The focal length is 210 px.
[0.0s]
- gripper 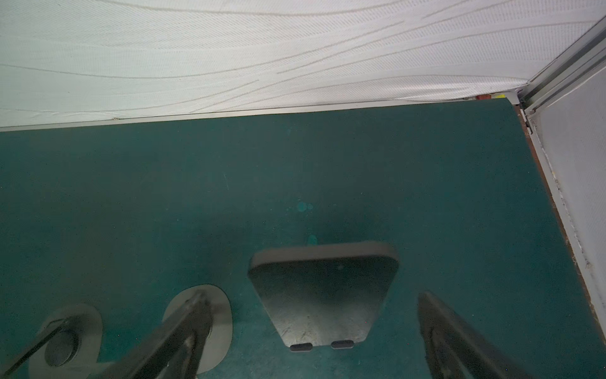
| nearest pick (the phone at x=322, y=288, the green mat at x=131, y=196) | the phone |
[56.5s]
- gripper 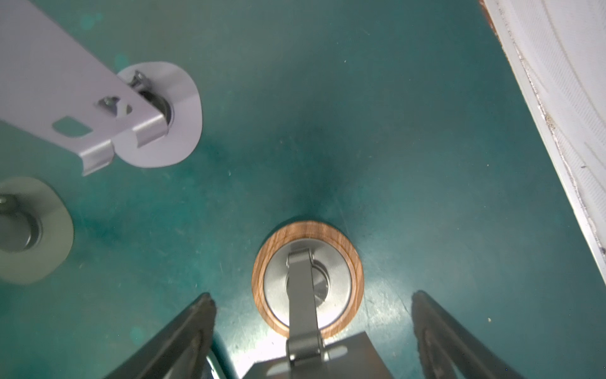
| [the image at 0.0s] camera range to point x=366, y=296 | 12 cm |
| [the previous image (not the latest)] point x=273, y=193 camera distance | 29 cm |
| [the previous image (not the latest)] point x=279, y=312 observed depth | 13 cm |
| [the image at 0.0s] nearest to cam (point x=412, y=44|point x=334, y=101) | point x=412, y=44 |
